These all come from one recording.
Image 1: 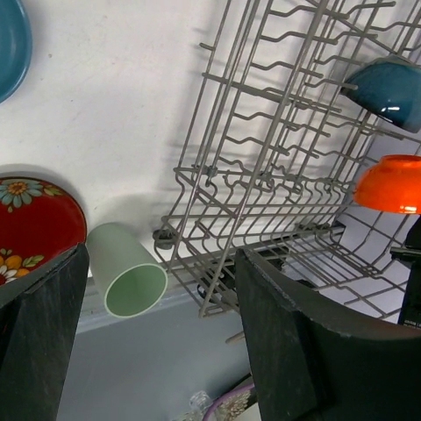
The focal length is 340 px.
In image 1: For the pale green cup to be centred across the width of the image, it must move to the right.
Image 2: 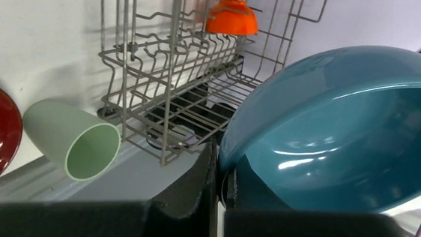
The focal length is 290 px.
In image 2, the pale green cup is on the left.
